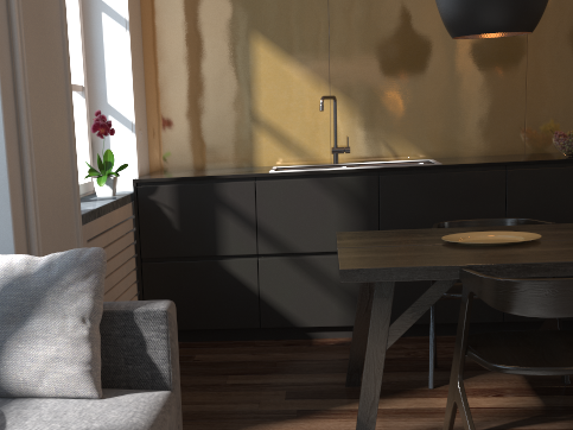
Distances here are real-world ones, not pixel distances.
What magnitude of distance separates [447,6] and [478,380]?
65.4 inches

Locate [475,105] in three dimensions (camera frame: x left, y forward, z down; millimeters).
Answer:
(-1039, 6178, -593)

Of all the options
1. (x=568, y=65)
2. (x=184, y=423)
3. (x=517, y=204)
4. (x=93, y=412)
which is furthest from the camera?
(x=568, y=65)

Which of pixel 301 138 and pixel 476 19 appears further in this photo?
pixel 301 138

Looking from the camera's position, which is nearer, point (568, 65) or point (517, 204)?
point (517, 204)

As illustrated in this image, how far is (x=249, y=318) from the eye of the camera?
18.4 ft

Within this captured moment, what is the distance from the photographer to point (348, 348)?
5.39 metres

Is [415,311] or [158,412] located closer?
[158,412]

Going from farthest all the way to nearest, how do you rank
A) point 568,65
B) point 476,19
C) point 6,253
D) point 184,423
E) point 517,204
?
point 568,65, point 517,204, point 184,423, point 476,19, point 6,253

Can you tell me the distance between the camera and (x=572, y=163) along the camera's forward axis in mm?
5513

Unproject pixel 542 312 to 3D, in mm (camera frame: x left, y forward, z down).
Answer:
(-757, 3213, 296)

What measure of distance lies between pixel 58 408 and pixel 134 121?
10.4 feet

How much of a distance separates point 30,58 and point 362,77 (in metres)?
2.76

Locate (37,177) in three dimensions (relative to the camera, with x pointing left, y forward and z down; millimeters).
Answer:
(896, 3776, -139)

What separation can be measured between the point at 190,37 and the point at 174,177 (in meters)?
1.03

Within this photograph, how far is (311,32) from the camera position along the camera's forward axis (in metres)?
6.17

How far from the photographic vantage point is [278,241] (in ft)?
18.3

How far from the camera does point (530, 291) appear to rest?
320 cm

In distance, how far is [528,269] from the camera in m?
3.48

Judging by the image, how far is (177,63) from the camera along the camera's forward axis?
621cm

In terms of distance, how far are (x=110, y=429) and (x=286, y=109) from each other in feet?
12.5

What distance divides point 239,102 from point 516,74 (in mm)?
1538

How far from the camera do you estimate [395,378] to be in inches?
187
